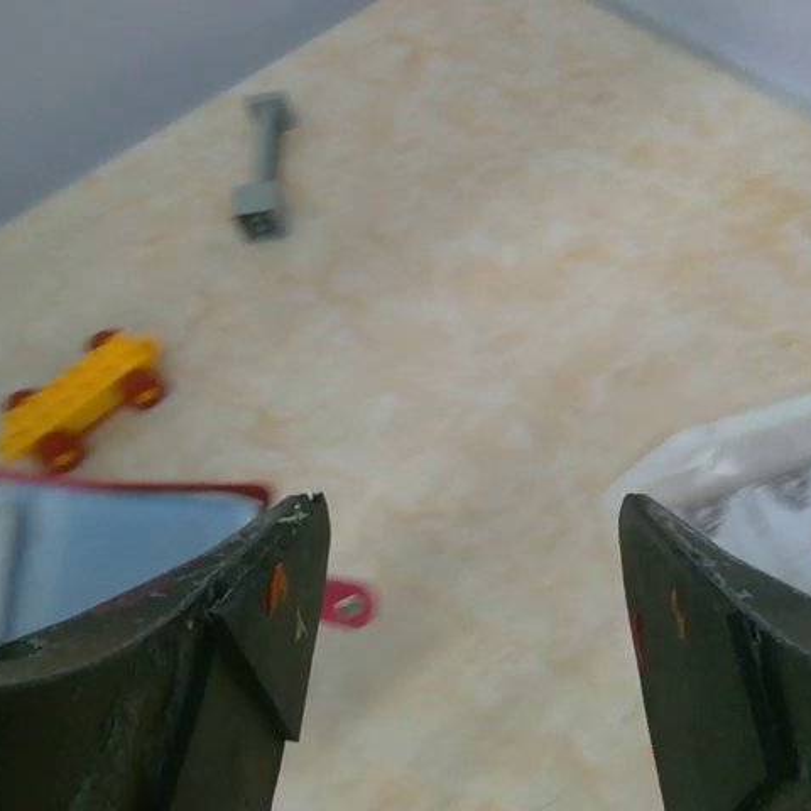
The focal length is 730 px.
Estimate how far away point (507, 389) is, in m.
0.47
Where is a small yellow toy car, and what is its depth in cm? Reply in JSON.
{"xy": [112, 379], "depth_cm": 47.3}
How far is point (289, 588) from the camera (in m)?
0.12
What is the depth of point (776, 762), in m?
0.07
